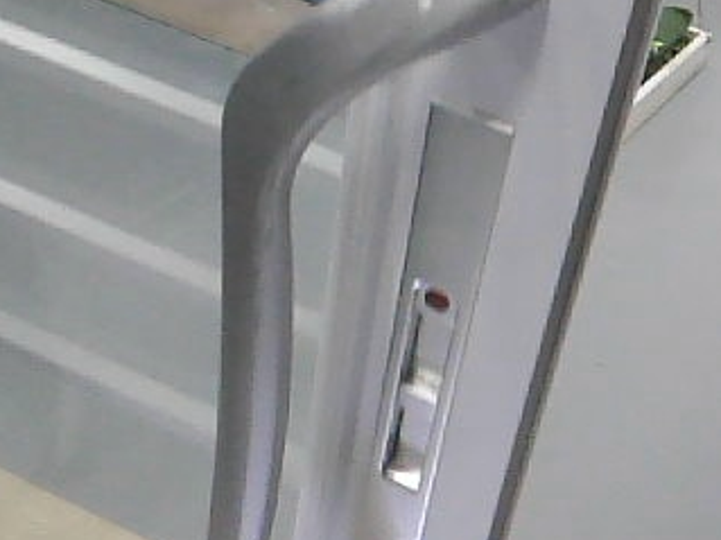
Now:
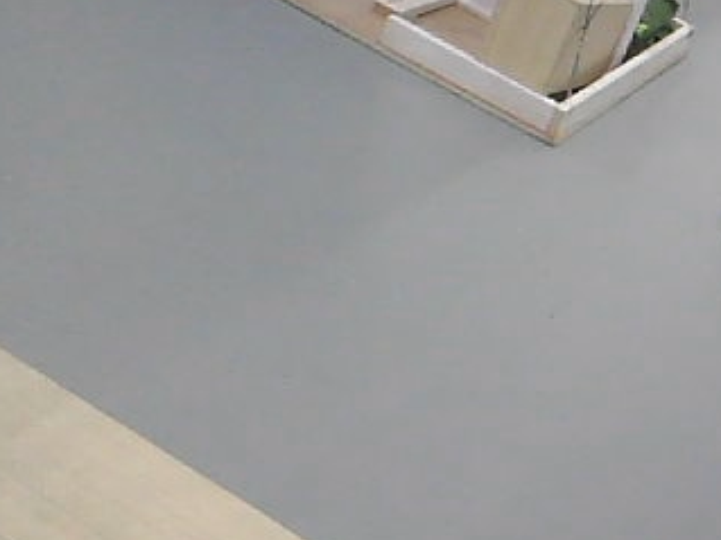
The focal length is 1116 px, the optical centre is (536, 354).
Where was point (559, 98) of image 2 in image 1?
hidden
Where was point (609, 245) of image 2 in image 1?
[650, 278]
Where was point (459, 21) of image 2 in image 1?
hidden
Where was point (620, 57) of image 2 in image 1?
[638, 78]
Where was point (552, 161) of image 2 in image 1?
hidden
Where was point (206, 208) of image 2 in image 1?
hidden
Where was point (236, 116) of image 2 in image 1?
hidden
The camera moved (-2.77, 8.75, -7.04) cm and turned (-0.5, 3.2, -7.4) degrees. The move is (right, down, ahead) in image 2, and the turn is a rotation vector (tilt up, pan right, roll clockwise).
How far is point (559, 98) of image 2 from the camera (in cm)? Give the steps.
Same point in image 1: hidden, so can't triangulate
Depth by eye ≈ 293.7 cm
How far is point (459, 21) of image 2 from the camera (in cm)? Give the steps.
Same point in image 1: hidden, so can't triangulate
Depth by eye ≈ 323.5 cm
